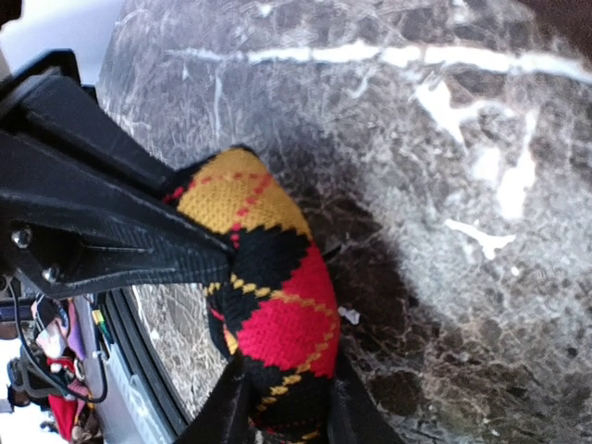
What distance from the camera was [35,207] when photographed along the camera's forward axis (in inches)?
2.37

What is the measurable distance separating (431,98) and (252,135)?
73 mm

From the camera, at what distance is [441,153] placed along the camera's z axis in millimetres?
75

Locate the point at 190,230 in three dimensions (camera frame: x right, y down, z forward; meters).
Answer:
(-0.024, 0.003, 0.075)

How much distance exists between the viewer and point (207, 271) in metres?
0.08

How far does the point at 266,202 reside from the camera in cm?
7.7

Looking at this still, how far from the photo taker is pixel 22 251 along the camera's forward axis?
73 millimetres

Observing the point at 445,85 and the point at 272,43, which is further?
the point at 272,43

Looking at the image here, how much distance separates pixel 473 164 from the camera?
0.226 ft

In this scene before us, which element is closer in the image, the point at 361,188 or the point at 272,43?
the point at 361,188

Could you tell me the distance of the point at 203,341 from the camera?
0.501 feet

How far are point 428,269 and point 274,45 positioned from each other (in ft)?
0.34

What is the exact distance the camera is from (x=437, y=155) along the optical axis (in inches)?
2.98

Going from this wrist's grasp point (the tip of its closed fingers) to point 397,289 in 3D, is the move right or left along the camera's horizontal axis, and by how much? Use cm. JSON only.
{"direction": "right", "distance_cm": 3.0}

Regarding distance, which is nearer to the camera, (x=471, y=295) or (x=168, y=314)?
(x=471, y=295)

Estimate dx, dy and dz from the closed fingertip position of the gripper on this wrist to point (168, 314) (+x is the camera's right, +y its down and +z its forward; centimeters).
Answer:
(-7.4, 0.7, 8.7)

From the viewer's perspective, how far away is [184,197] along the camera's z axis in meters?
0.08

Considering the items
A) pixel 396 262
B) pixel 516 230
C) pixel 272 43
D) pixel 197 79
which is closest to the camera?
pixel 516 230

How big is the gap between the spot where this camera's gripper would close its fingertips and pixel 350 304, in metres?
0.03

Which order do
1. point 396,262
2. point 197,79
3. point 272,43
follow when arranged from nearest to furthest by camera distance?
point 396,262
point 272,43
point 197,79

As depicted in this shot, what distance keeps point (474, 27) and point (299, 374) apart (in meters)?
0.10

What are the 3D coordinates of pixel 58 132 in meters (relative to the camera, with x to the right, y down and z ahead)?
(-0.063, -0.024, 0.070)

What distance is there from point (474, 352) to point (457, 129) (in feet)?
0.19

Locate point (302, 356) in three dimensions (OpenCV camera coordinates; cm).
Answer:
(0.3, 3.0, 6.5)

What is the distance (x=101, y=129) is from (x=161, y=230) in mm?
36

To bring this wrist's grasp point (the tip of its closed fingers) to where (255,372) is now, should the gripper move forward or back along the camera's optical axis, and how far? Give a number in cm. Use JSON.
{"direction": "back", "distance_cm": 2.8}
